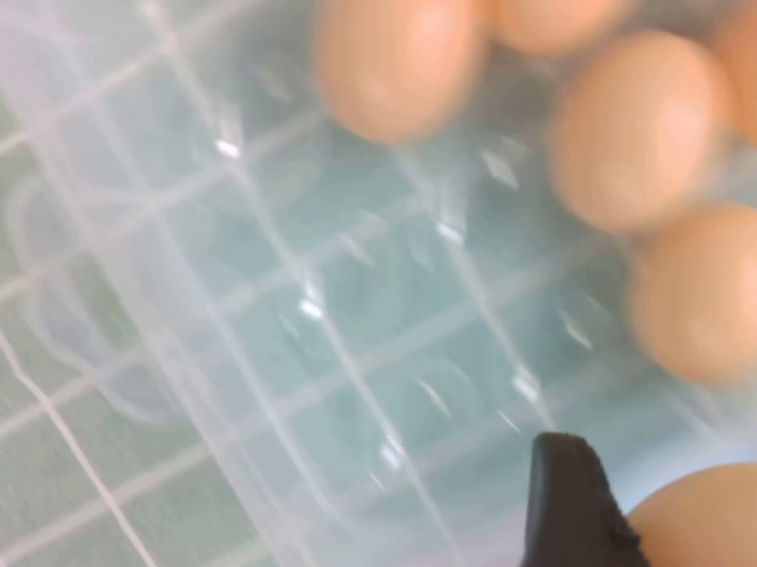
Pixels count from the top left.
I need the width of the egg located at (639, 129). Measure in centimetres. 4 centimeters
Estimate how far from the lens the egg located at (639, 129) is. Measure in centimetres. 21 centimeters
